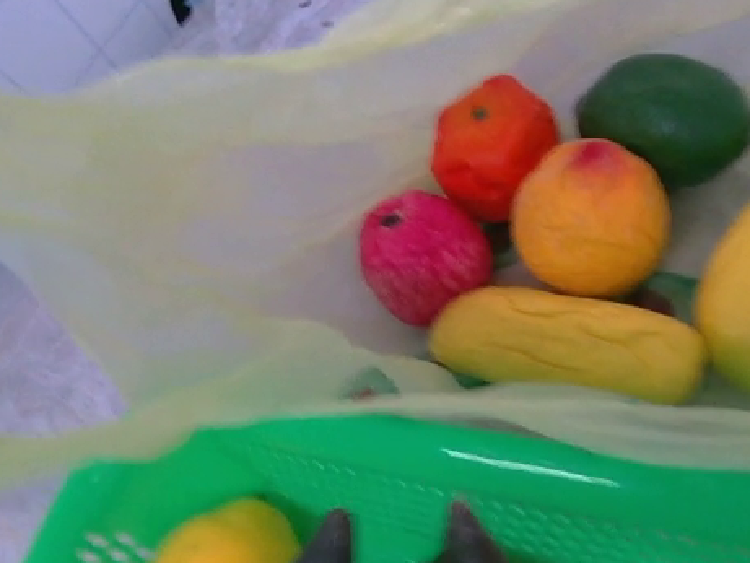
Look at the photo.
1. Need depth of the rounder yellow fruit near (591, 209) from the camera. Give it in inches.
Around 10.4 in.
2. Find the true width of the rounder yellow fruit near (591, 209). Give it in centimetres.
Around 6.8 cm.
